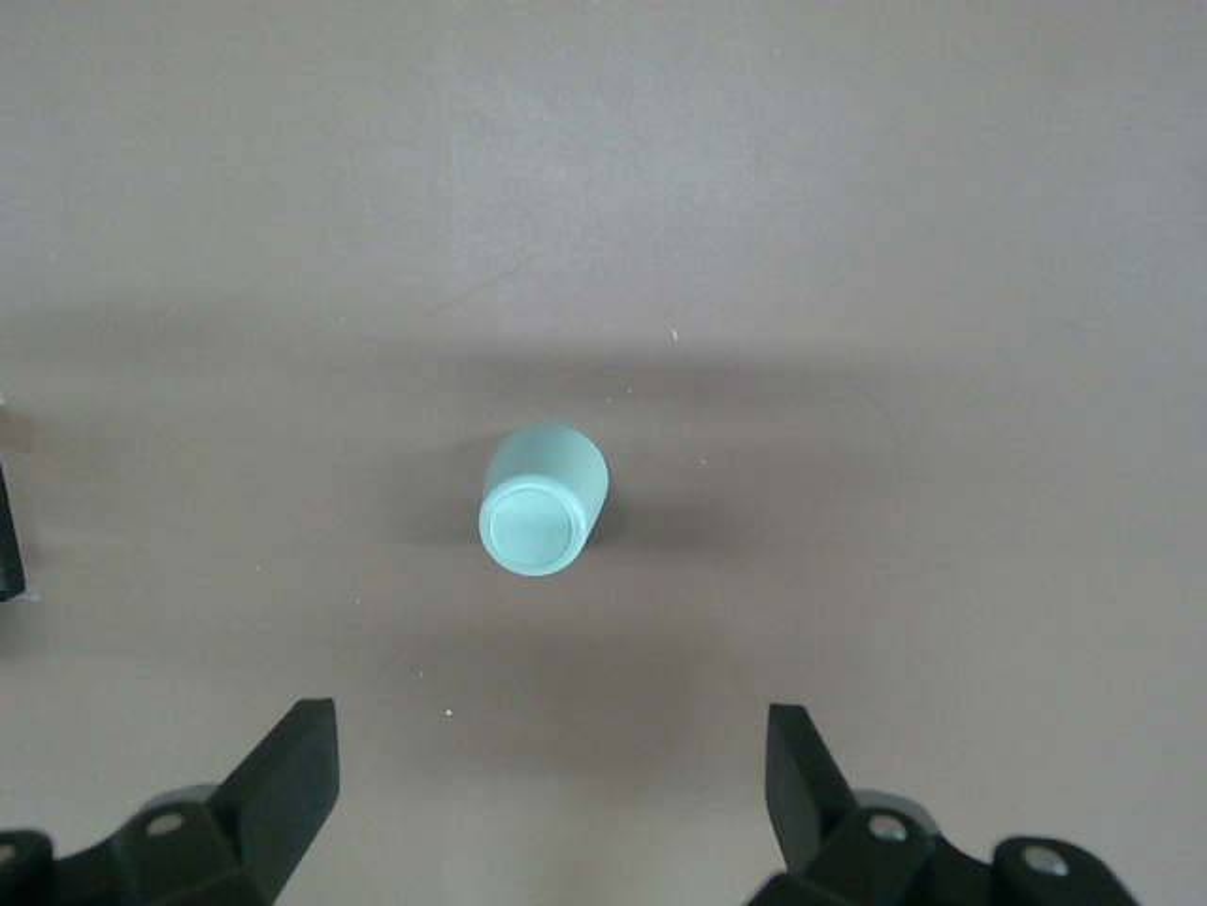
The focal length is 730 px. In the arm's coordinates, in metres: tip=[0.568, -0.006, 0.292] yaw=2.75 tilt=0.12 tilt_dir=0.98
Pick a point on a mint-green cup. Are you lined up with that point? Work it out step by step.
Mint-green cup: at (547, 476)
Where the gripper would land: (596, 442)
Gap right in the picture: about -0.023 m
Gap up in the picture: about -0.001 m
Picture right, in the arm's axes = (cos(yaw), sin(yaw)) = (cos(2.75), sin(2.75)) = (-0.924, 0.382)
Picture up, in the arm's axes = (-sin(yaw), cos(yaw)) = (-0.382, -0.924)
Move = gap right * picture right + gap up * picture up = -0.023 * (-0.924, 0.382) + (-0.001) * (-0.382, -0.924) = (0.022, -0.008) m
New position = tip + move = (0.568, -0.006) + (0.022, -0.008) = (0.590, -0.014) m
Length of the move = sqrt(0.022^2 + (-0.008)^2) = 0.023 m
Lined up (within 0.02 m)? 0.023 >= 0.02, so no
